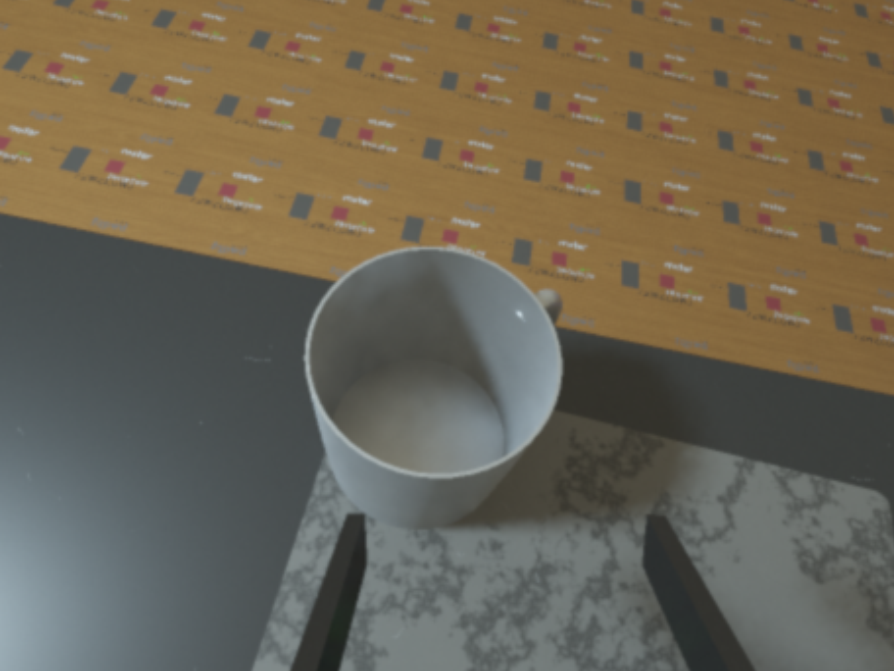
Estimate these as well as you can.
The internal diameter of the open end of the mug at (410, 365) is 96 mm.
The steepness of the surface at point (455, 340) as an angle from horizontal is 89 deg.
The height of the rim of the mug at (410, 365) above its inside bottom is 102 mm.
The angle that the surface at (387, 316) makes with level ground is 89 deg.
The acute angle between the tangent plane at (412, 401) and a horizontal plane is 0 deg.
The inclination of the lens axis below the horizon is 61 deg.
